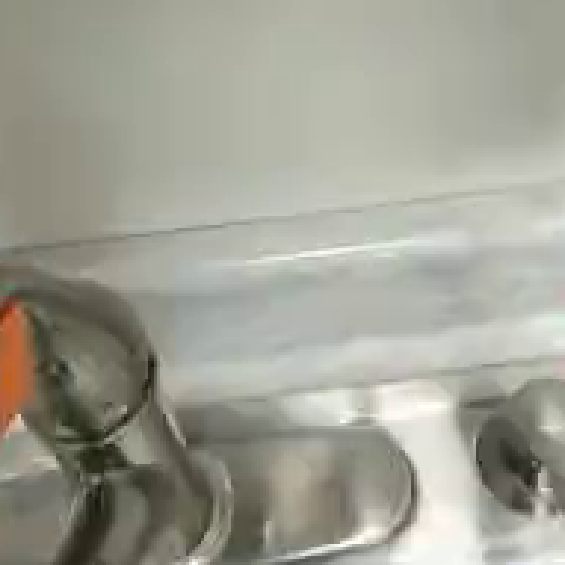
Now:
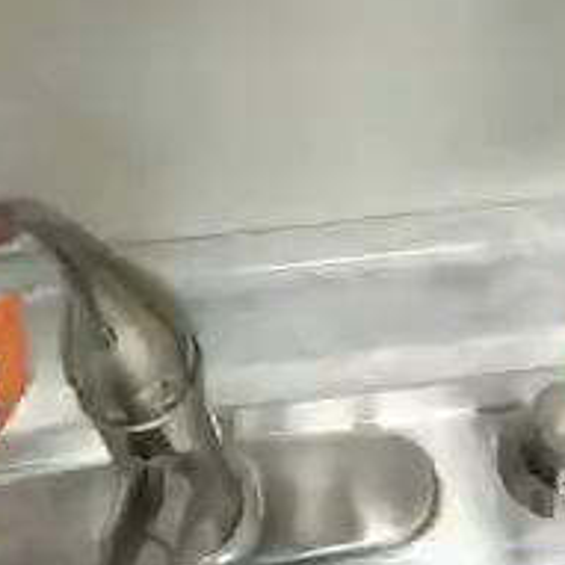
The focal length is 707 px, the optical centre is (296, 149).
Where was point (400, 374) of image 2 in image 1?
[377, 369]
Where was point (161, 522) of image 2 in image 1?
[110, 540]
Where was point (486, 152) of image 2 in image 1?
[463, 140]
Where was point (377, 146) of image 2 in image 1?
[348, 135]
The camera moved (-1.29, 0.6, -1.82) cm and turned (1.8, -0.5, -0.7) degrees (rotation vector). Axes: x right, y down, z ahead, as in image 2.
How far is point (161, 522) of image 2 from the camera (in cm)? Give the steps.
Match in image 1: (110, 540)
Lens distortion: small
Without the rotation = (110, 540) rotated by (-1.8, 0.5, 0.7) degrees = (108, 566)
Shift in x = 108 - 161 = -53 px
Pixels from centre = 108 - 296 = -188 px
Depth = (focal length * move right - pixels from centre * move ahead) / shift = (707 * (-1.29) - (-188) * (-1.82)) / (-53) = (-912.03 - 342.16) / (-53) = -1254.19 / (-53) = 23.7 cm
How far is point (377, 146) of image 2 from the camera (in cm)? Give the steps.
Match in image 1: (348, 135)
Lens distortion: small
Without the rotation = (348, 135) rotated by (-1.8, 0.5, 0.7) degrees = (354, 158)
Shift in x = 354 - 377 = -23 px
Pixels from centre = 354 - 296 = 58 px
Depth = (focal length * move right - pixels from centre * move ahead) / shift = (707 * (-1.29) - 58 * (-1.82)) / (-23) = (-912.03 - (-105.56)) / (-23) = -806.47 / (-23) = 35.1 cm
